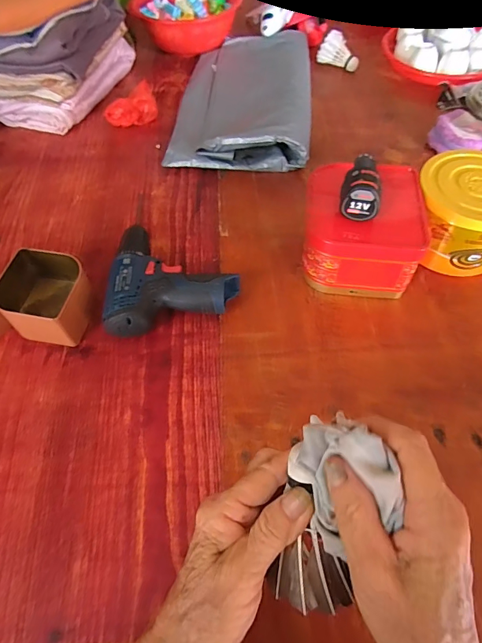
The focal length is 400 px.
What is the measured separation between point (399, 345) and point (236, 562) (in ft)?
1.13

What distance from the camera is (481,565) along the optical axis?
1.205ft

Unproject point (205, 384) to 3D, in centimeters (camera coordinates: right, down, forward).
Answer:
(-4.2, 7.4, 47.2)

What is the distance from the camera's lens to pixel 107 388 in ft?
1.54

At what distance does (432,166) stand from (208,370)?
0.38 meters

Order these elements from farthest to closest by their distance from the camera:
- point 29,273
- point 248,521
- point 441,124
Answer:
point 441,124, point 29,273, point 248,521

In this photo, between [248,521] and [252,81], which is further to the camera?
[252,81]

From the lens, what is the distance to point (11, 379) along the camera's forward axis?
482 millimetres

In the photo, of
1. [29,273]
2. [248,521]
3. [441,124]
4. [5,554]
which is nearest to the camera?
[248,521]

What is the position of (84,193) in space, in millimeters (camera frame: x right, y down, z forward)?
(-255, -207, 654)

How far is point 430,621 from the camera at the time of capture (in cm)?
17.9

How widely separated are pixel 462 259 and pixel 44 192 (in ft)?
2.08

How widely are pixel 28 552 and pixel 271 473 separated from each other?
29.2 cm

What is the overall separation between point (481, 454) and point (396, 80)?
0.73 metres

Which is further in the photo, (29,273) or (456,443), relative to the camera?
(29,273)

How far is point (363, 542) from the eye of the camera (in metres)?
0.20

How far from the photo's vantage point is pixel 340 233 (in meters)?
0.49

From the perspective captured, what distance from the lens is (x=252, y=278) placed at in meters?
0.55

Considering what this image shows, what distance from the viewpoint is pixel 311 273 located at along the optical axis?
1.678 feet

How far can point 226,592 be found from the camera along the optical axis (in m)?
0.21

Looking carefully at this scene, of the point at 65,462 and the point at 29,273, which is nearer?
the point at 65,462

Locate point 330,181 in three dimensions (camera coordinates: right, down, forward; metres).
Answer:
(0.109, -0.171, 0.493)

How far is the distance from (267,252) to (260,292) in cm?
7.1
